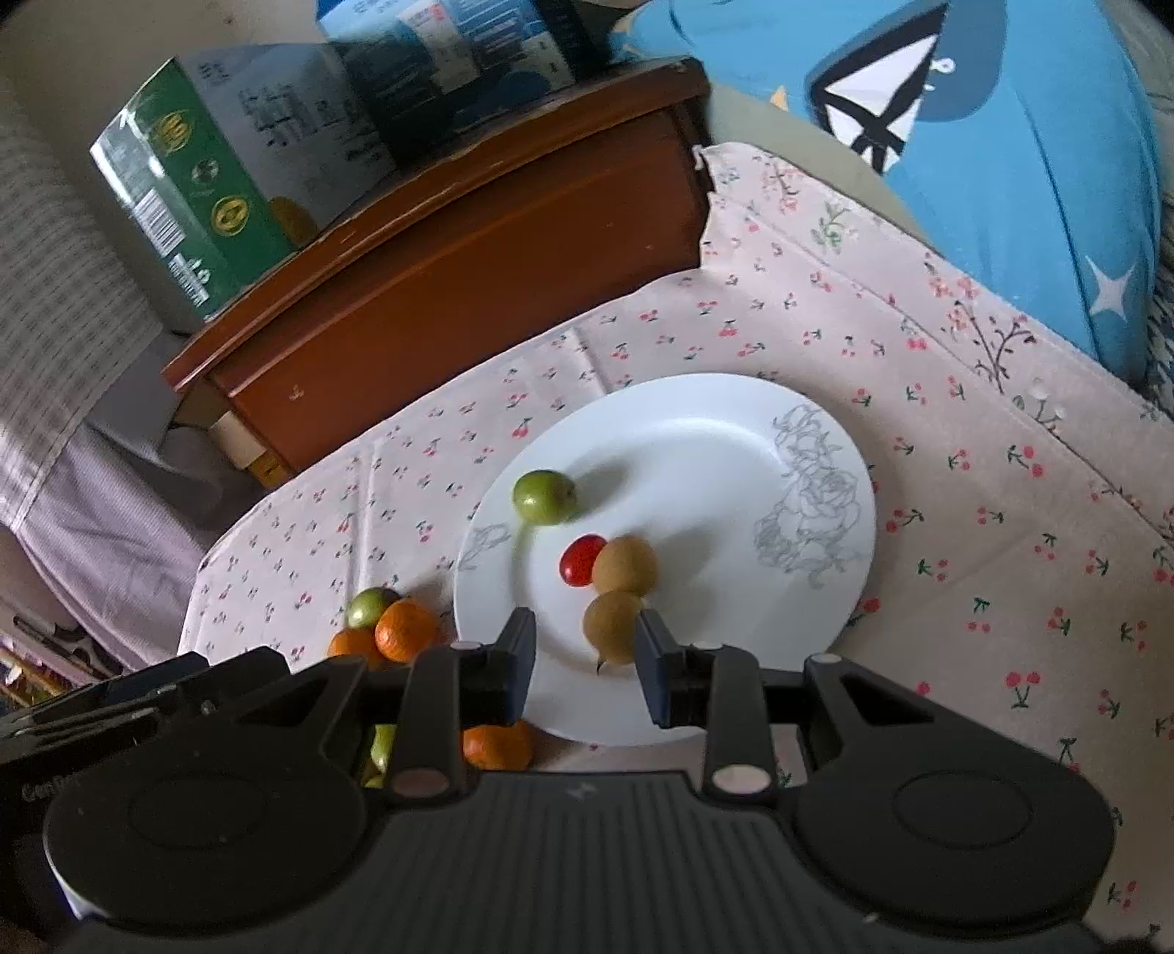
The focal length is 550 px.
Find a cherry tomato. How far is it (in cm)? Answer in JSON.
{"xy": [577, 564], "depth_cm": 24.5}
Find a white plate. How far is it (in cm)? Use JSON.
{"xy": [748, 492], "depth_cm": 24.9}
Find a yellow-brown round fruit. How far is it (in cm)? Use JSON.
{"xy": [625, 564], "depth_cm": 22.4}
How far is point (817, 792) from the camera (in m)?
0.051
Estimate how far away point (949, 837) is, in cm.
3.9
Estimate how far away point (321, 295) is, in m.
0.365
